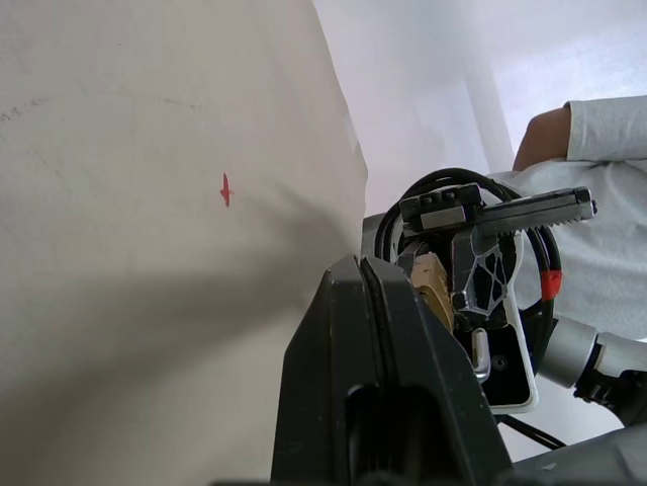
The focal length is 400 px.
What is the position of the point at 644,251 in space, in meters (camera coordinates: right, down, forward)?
(0.531, 0.013, 0.649)

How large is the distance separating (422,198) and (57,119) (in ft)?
0.434

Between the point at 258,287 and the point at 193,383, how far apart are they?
0.064 m

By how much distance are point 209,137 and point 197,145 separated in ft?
0.043

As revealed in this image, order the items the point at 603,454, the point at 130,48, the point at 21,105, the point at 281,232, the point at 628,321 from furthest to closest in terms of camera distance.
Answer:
1. the point at 628,321
2. the point at 603,454
3. the point at 281,232
4. the point at 130,48
5. the point at 21,105

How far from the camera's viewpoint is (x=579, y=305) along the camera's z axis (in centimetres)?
67.8

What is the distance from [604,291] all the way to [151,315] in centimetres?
76.6

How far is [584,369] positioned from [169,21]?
364 mm

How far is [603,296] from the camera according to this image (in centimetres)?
66.8

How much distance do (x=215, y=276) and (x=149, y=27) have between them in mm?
95

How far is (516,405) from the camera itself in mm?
184

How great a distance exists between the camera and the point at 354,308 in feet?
0.239

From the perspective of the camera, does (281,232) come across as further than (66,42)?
Yes

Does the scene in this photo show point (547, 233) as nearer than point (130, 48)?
No

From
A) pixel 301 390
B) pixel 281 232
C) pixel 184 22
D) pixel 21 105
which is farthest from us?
pixel 281 232

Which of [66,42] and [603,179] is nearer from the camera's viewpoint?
[66,42]

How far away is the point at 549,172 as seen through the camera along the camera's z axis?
2.354 ft

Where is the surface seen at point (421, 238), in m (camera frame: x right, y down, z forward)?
(0.045, -0.003, 0.184)

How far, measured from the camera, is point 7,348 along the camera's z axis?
71 mm

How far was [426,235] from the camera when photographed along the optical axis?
180mm

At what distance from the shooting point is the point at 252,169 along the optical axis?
0.208 metres

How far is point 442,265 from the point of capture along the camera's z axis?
15.6 centimetres

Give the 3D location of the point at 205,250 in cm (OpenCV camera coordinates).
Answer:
(-4.3, 0.2, 14.5)
